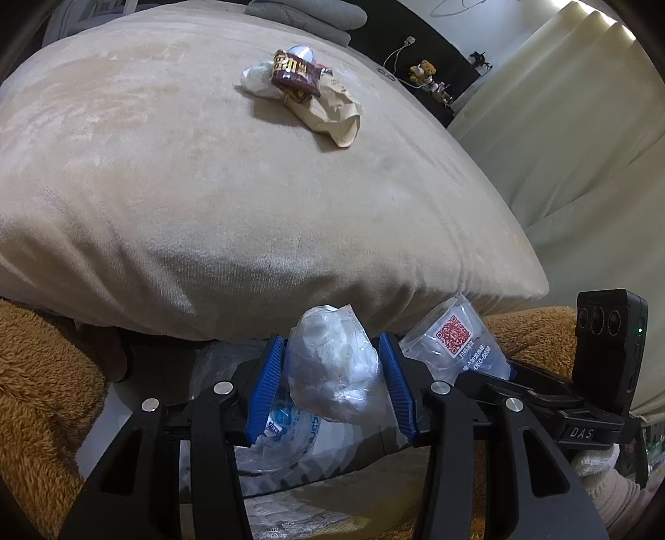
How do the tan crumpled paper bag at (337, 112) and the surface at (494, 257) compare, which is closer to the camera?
The tan crumpled paper bag at (337, 112), by the look of it.
